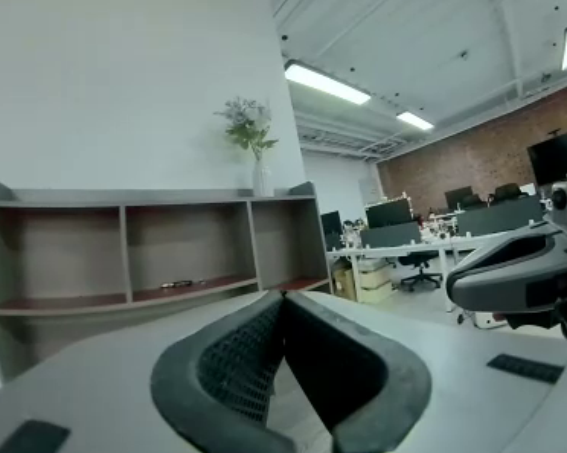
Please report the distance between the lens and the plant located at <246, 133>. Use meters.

0.757 m

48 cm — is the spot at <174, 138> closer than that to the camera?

no

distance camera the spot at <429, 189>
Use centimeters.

704.6 cm

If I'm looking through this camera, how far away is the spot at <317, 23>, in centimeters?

207.1 cm

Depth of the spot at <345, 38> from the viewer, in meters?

2.395 m

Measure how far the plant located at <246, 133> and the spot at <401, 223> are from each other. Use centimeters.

366.7 cm

